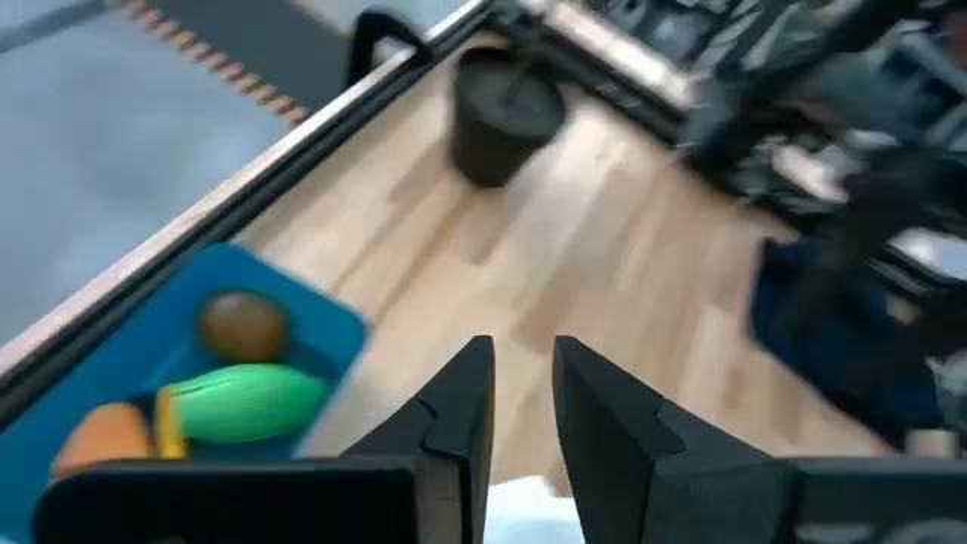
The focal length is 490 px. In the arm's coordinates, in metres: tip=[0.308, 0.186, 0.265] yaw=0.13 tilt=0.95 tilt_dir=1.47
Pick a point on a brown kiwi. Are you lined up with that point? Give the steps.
Brown kiwi: at (244, 322)
Spot straight below the gripper: (382, 514)
Error right in the image: about -0.110 m
Error up in the image: about 0.107 m
Image right, in the arm's axes = (cos(yaw), sin(yaw)) = (cos(0.13), sin(0.13)) = (0.992, 0.130)
Image up, in the arm's axes = (-sin(yaw), cos(yaw)) = (-0.130, 0.992)
Move = error right * image right + error up * image up = -0.110 * (0.992, 0.130) + 0.107 * (-0.130, 0.992) = (-0.123, 0.092) m
New position = tip + move = (0.308, 0.186) + (-0.123, 0.092) = (0.185, 0.278) m
Length of the move = sqrt((-0.123)^2 + 0.092^2) = 0.154 m
Lined up (within 0.02 m)? 0.154 >= 0.02, so no
